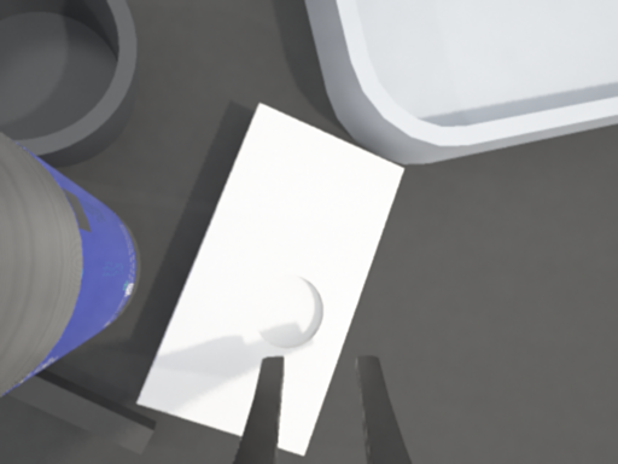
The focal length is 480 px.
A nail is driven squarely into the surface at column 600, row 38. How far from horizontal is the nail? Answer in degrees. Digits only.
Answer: 90
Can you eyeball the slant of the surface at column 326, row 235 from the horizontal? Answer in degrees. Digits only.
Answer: 0
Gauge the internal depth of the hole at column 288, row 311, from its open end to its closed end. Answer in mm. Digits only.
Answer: 5
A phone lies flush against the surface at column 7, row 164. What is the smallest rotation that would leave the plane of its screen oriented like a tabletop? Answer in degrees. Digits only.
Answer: 69
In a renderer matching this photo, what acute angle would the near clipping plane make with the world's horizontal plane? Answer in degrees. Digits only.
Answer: 14
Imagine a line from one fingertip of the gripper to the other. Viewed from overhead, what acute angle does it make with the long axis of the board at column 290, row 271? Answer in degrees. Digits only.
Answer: 68
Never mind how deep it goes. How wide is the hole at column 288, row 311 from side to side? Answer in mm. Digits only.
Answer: 25
